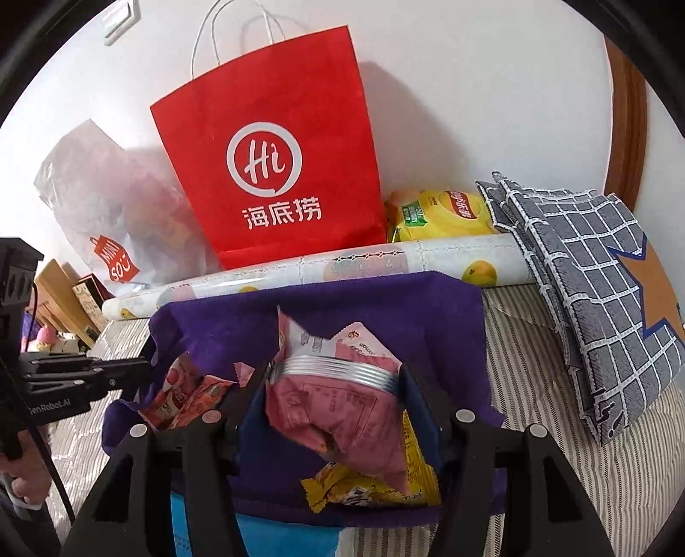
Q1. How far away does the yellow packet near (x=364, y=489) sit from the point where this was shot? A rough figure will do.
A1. Around 12 cm.

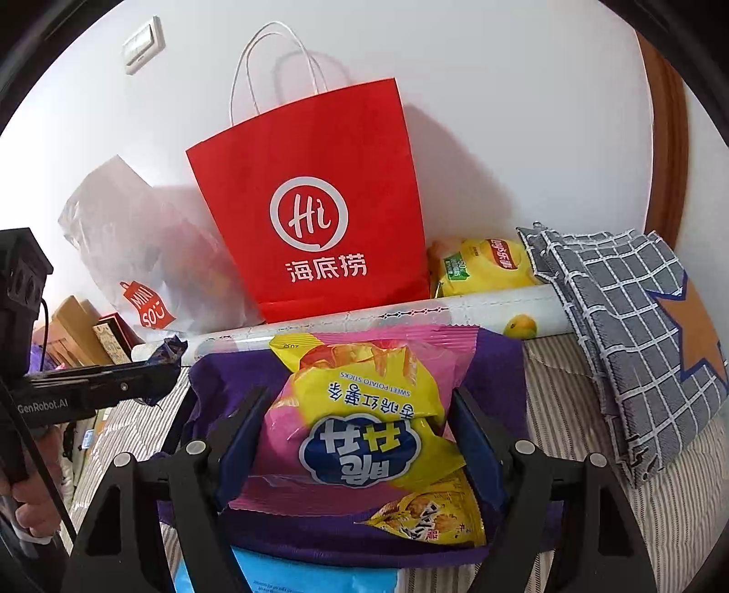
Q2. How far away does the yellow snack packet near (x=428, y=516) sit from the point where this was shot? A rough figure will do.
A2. Around 13 cm.

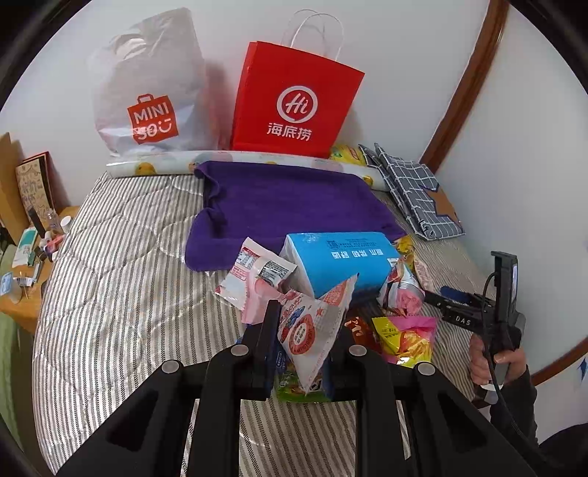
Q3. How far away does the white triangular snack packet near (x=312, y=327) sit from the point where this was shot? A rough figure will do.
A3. Around 9 cm.

